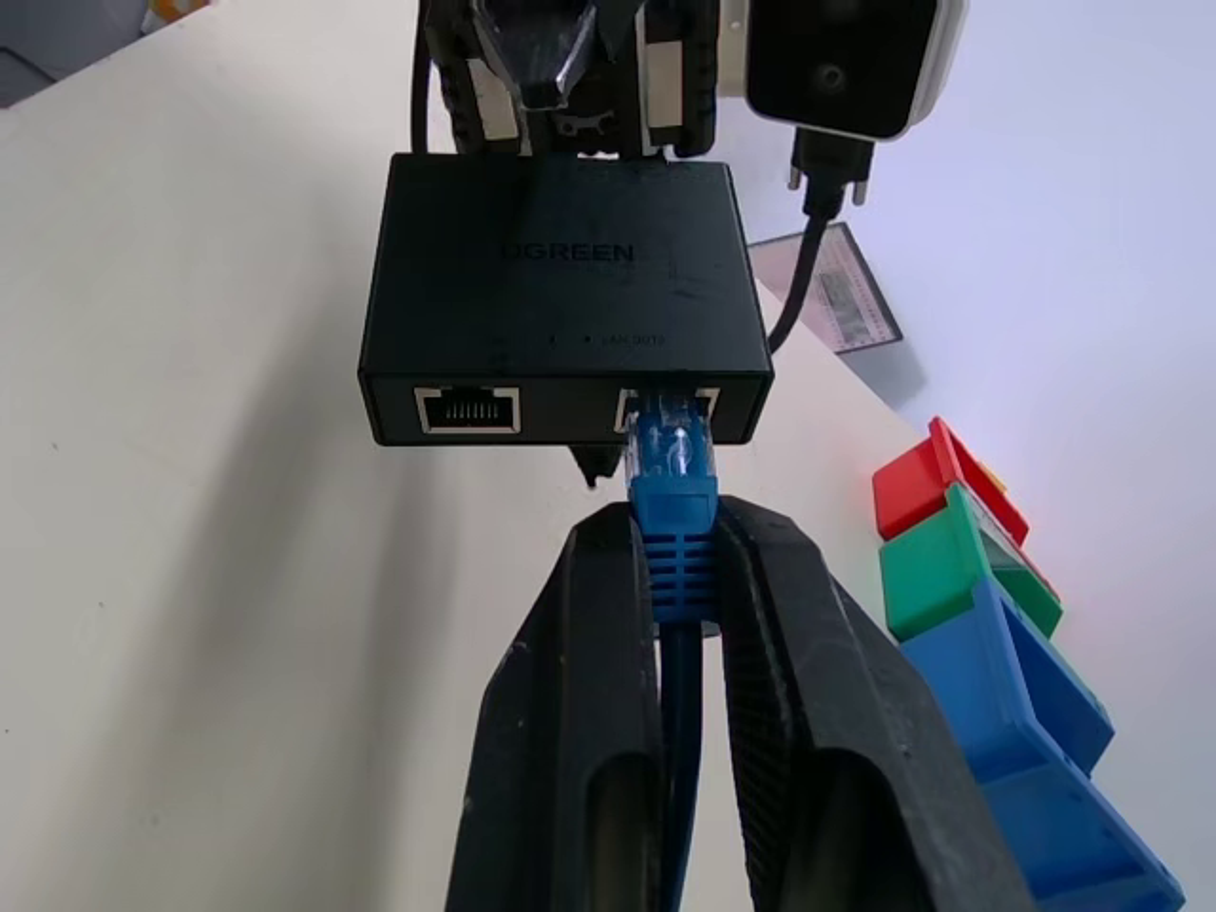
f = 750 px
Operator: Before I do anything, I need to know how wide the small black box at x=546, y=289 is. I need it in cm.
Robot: 6 cm.
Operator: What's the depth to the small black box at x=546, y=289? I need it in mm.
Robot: 119 mm.
